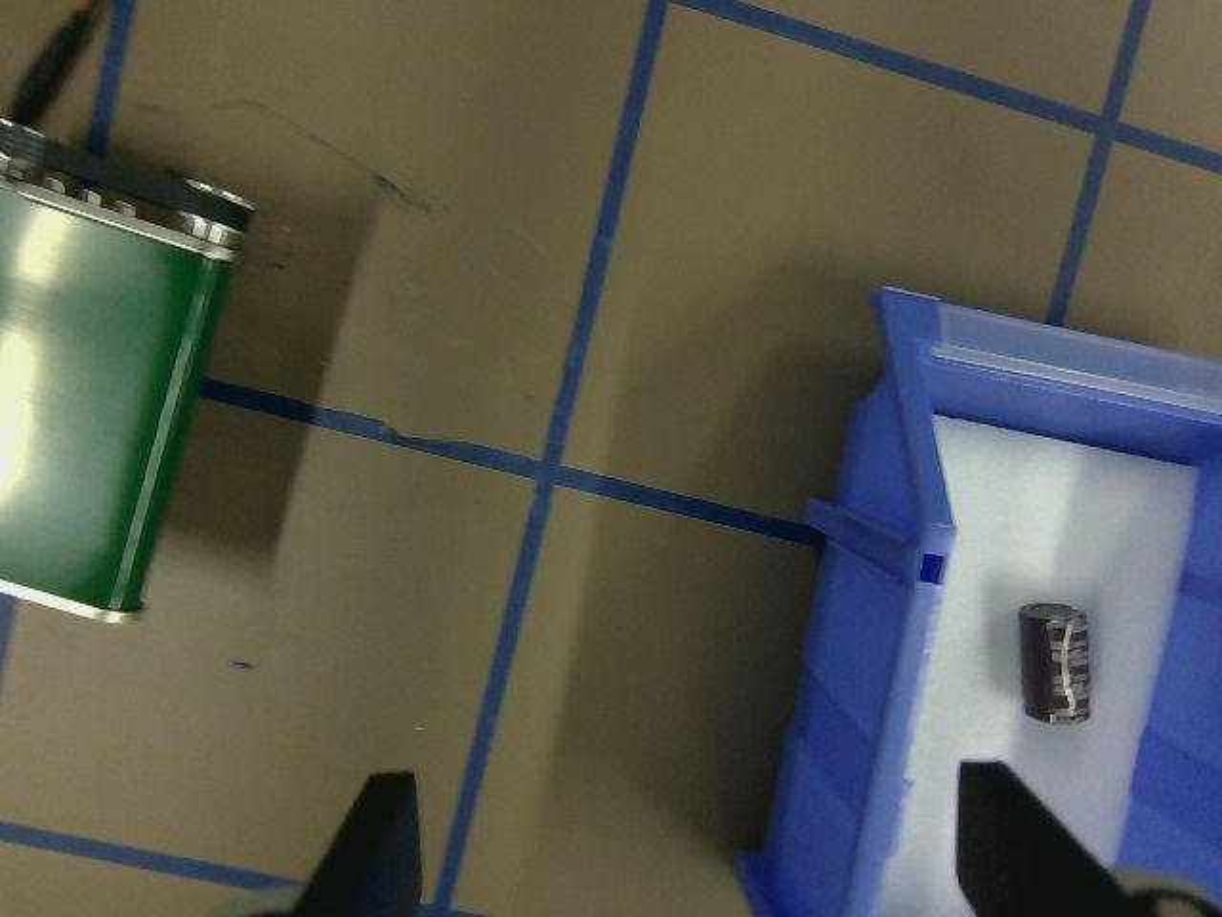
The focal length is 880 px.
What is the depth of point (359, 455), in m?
0.430
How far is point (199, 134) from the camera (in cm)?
41.0
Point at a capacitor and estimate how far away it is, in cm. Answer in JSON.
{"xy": [1054, 631], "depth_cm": 43.2}
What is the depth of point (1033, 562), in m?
0.456
